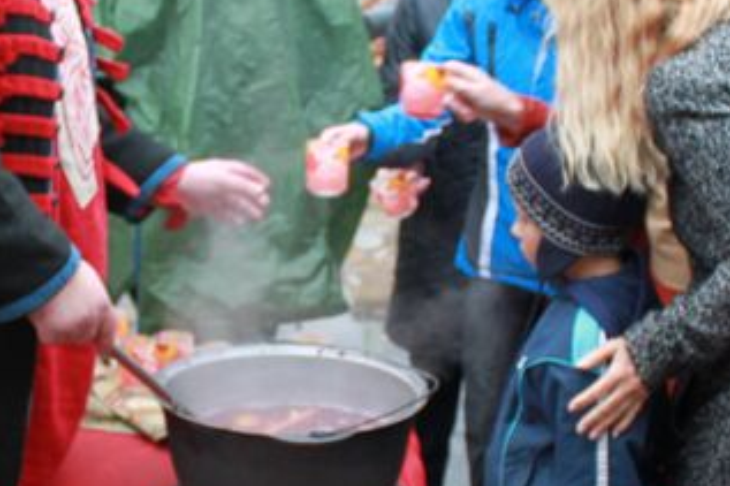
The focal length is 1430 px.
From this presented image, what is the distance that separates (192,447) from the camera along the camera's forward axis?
2394 mm

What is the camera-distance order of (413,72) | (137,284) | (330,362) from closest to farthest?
(330,362) → (413,72) → (137,284)

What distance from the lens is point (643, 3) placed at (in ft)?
7.91

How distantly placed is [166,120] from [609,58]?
2.31 meters

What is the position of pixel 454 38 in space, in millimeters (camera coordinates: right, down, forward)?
(227, -522, 3658)

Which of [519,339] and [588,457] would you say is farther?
[519,339]

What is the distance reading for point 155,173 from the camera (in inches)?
116

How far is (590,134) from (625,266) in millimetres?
285

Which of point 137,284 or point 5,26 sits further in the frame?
point 137,284

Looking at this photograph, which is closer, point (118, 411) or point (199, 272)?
point (118, 411)

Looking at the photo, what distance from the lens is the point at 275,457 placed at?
7.58ft

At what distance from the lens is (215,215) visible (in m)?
3.02

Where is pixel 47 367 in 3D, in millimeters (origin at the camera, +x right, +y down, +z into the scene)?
(-557, 218, 2471)

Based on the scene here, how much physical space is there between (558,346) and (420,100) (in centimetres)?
102

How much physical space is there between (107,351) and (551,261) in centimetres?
79

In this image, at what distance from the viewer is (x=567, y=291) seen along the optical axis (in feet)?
8.31

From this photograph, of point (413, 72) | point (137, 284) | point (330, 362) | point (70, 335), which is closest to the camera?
point (70, 335)

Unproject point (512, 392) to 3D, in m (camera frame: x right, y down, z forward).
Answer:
(0.26, 0.27, 2.54)

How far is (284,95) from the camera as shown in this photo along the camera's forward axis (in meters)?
4.52

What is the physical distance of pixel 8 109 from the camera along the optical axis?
2235 millimetres

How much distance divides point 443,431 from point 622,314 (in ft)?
5.69

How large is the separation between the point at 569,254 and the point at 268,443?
627mm

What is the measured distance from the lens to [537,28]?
11.5 ft
